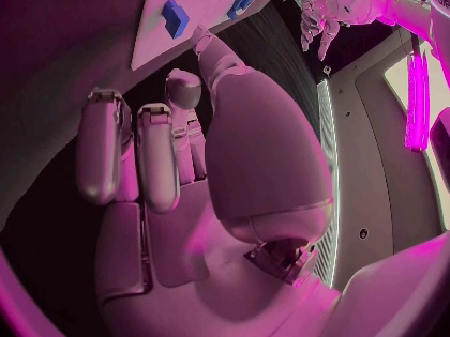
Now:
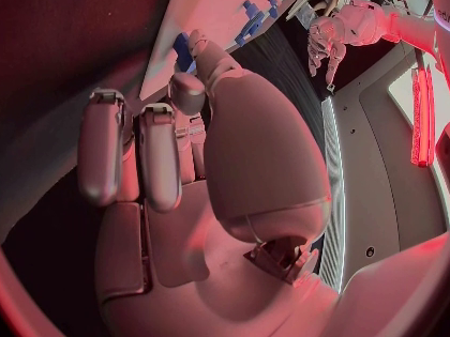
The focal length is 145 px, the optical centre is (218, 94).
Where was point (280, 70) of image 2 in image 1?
[275, 50]
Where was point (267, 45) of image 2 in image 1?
[262, 25]
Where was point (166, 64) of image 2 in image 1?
[156, 32]
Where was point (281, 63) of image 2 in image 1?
[277, 44]
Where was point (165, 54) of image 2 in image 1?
[154, 20]
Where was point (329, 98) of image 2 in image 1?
[325, 81]
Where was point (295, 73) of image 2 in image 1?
[291, 54]
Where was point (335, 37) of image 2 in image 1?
[329, 15]
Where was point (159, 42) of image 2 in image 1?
[147, 7]
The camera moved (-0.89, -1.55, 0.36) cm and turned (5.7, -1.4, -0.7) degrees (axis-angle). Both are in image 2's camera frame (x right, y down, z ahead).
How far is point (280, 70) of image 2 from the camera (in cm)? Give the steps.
In image 1: (275, 50)
Lens distortion: too large to triangulate
Depth by eye ~ 171.4 cm
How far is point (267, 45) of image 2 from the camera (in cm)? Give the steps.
In image 1: (262, 25)
Lens distortion: too large to triangulate
Depth by eye ~ 175.5 cm
